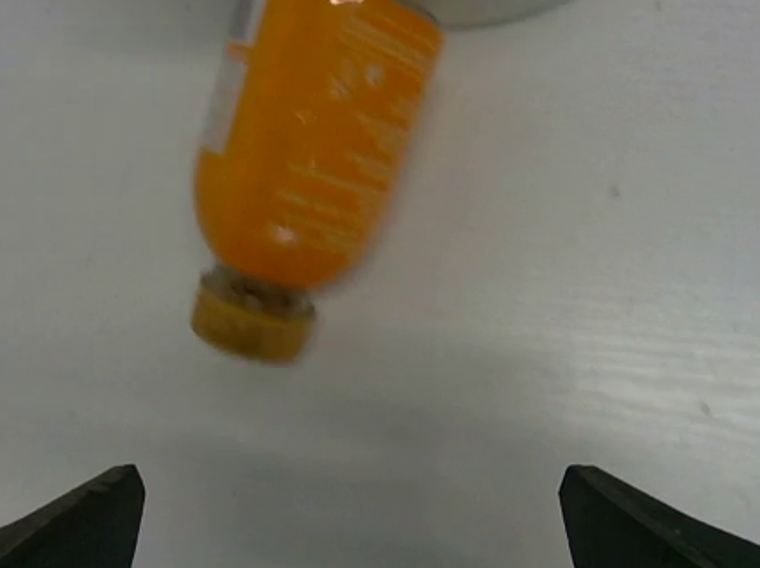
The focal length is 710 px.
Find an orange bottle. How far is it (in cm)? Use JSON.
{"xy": [328, 59], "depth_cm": 18.8}
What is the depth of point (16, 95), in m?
0.29
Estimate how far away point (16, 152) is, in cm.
28.9
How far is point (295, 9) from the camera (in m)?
0.19
